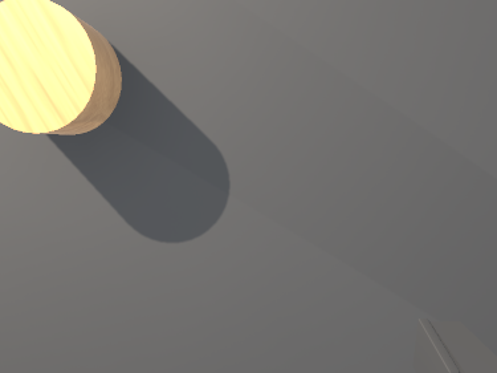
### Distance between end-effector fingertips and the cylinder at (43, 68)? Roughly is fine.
about 6 inches

